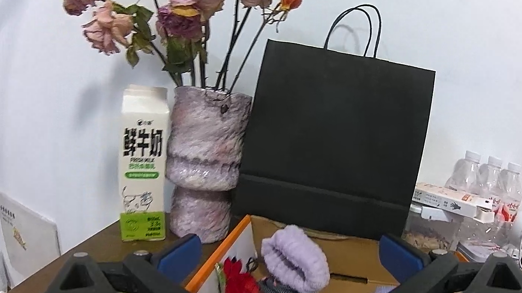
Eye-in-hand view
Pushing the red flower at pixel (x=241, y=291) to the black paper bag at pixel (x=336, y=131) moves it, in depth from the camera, farther
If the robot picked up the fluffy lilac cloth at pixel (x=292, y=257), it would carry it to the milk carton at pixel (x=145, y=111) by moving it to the left in the frame.
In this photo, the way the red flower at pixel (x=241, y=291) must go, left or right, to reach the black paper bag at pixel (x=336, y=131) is right.
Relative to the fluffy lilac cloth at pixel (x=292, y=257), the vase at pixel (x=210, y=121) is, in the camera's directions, 11 cm left, 17 cm up and 5 cm forward.
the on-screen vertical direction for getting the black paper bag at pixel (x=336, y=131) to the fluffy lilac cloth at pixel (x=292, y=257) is down
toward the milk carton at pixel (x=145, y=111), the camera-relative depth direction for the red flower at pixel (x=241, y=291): farther
